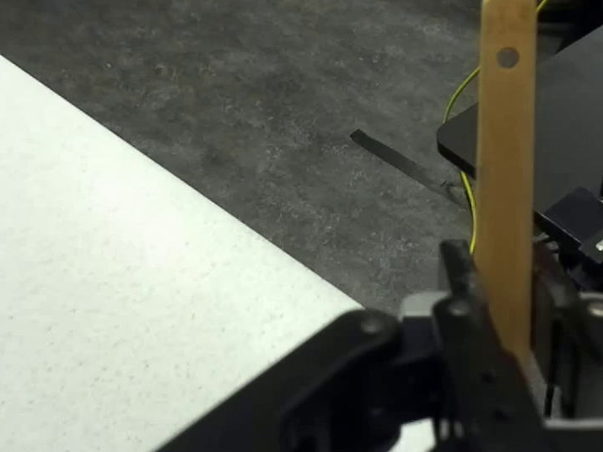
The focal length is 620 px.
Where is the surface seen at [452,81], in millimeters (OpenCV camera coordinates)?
(497, -478, 1981)

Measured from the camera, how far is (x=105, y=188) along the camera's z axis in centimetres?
51.8

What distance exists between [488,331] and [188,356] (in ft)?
0.98

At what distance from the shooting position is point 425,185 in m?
1.70

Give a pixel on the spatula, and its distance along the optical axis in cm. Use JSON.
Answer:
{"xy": [507, 177], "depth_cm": 14.1}

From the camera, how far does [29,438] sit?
38.0 cm

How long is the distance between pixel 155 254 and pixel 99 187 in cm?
10.0

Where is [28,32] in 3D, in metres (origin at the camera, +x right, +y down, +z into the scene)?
(-1.218, -0.876, 2.926)

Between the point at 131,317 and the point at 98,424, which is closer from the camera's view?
the point at 98,424

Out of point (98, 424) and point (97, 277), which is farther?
point (97, 277)

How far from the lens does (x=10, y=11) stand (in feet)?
10.21

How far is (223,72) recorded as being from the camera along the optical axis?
2.34m

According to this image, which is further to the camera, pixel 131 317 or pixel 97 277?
pixel 97 277

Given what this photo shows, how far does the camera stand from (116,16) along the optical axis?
2.85 meters

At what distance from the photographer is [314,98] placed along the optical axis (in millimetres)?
2105

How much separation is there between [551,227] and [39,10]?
3153 millimetres

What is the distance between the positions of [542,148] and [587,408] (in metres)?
0.41

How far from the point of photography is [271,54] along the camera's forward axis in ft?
7.71
